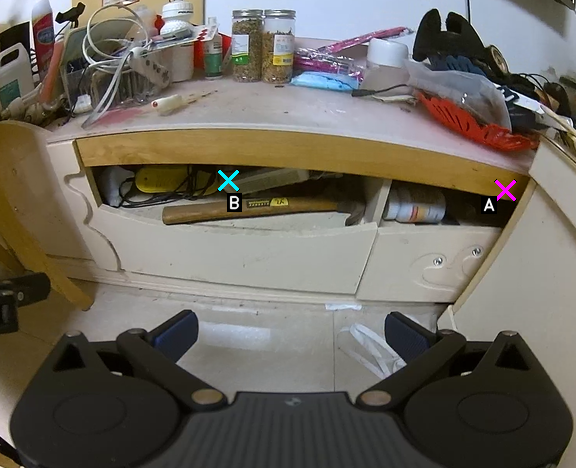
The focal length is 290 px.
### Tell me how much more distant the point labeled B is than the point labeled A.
14.3 cm

